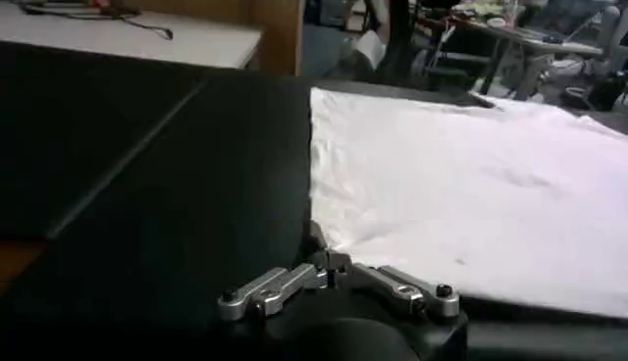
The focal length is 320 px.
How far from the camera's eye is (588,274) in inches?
11.26

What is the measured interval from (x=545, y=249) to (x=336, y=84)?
1.594 ft

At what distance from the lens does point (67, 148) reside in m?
0.376

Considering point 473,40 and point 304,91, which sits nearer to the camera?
point 304,91

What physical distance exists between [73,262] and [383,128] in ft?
1.385

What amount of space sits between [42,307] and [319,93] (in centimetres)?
48.7

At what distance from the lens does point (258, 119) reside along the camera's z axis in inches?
19.82

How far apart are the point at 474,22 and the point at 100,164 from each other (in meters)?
2.302

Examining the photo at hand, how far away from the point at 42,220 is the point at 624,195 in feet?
2.077

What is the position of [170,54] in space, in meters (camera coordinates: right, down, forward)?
(-0.343, -0.306, 0.780)

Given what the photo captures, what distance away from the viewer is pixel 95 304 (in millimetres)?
224

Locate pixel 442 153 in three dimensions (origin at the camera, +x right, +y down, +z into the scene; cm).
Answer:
(18.4, -3.9, 45.7)

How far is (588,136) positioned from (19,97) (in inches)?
36.28

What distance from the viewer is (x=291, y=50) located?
44.16 inches

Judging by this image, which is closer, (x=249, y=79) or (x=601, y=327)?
(x=601, y=327)

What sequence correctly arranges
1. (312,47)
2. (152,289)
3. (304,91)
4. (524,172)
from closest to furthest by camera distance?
(152,289) < (524,172) < (304,91) < (312,47)

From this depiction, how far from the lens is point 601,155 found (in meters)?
0.499

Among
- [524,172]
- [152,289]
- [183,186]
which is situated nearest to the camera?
[152,289]

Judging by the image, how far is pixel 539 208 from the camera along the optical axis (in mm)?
361

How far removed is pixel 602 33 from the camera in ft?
5.676

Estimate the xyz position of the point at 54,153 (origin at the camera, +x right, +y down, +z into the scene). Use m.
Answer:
(-0.293, -0.031, 0.366)

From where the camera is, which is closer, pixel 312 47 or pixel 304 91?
pixel 304 91

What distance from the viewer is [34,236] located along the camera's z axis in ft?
0.874
